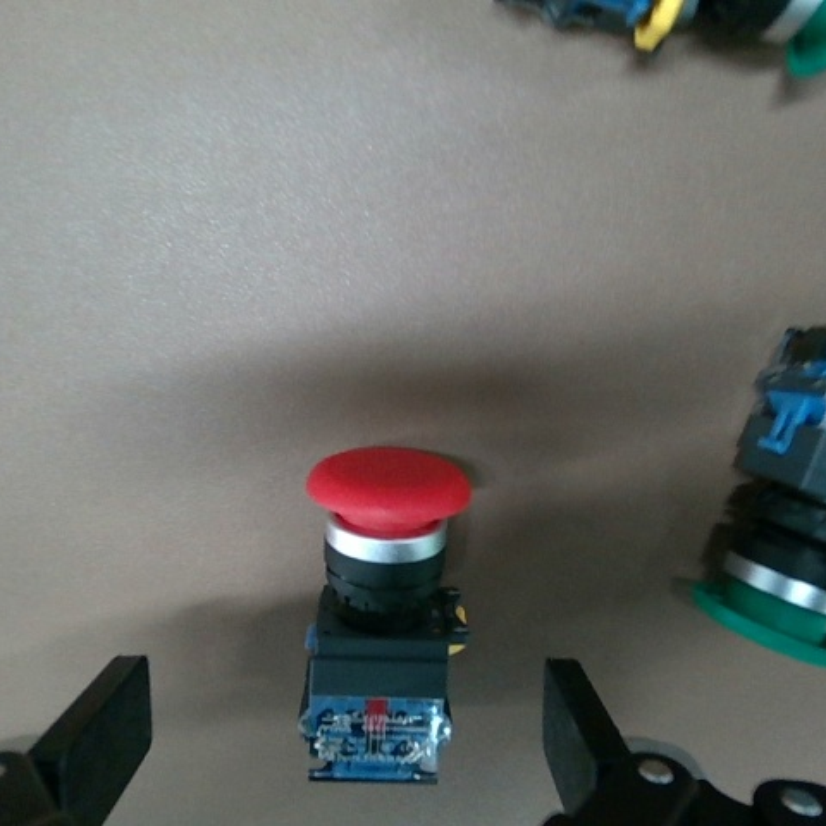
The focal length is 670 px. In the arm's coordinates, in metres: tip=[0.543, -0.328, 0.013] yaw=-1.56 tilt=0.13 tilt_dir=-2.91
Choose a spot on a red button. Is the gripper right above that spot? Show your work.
Red button: pixel (382, 604)
Spot straight below the gripper: (348, 672)
Error right in the image ≈ 0.008 m
Error up in the image ≈ 0.021 m
Image right, in the arm's axes = (cos(yaw), sin(yaw)) = (cos(-1.56), sin(-1.56)) = (0.011, -1.000)
Image up, in the arm's axes = (-sin(yaw), cos(yaw)) = (1.000, 0.011)
Move = error right × image right + error up × image up = 0.008 × (0.011, -1.000) + 0.021 × (1.000, 0.011) = (0.021, -0.008) m
New position = tip + move = (0.543, -0.328) + (0.021, -0.008) = (0.564, -0.336) m
Distance to move = √(0.021² + (-0.008)²) = 0.022 m
Lined up (within 0.02 m)? 0.022 ≥ 0.02, so no
